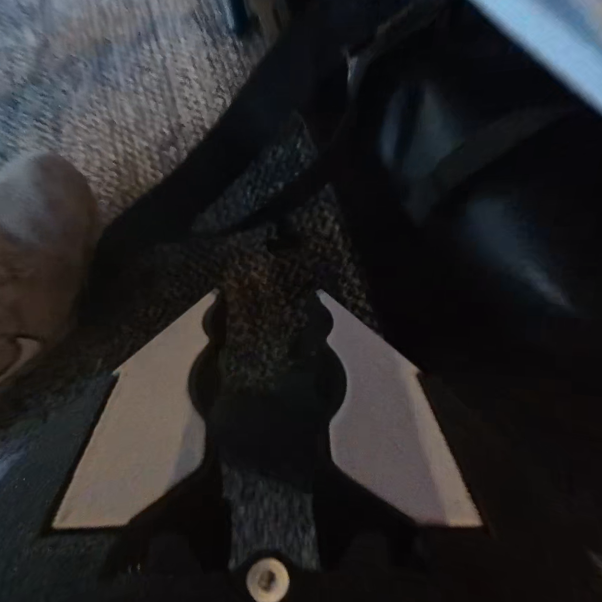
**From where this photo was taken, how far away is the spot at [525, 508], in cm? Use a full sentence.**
The estimated depth of the spot at [525, 508] from the camera is 6.5 centimeters.

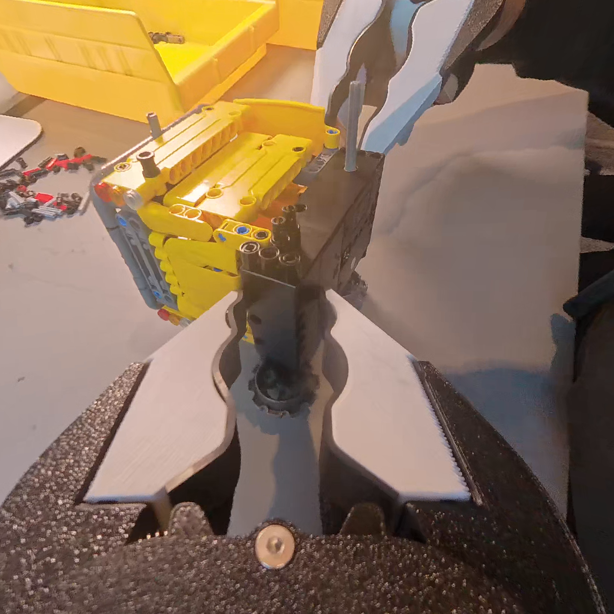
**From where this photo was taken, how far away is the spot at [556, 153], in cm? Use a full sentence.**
The estimated depth of the spot at [556, 153] from the camera is 33.0 centimeters.

